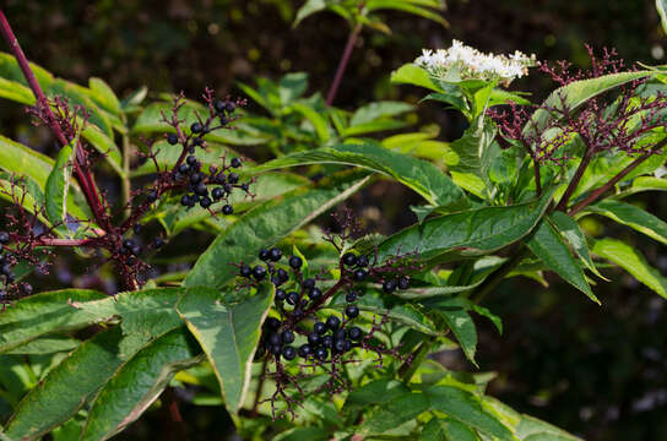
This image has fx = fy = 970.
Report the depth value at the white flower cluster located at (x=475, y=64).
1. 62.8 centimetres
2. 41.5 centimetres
2
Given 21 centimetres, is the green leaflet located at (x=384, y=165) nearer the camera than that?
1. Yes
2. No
2
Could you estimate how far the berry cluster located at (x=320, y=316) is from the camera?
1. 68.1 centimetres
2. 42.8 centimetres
2
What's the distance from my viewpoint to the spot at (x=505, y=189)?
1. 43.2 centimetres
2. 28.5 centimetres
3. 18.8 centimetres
1
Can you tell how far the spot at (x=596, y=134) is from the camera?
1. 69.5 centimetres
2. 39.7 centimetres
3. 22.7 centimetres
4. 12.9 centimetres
2
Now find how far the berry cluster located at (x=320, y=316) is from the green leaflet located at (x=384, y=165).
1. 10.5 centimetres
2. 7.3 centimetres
2
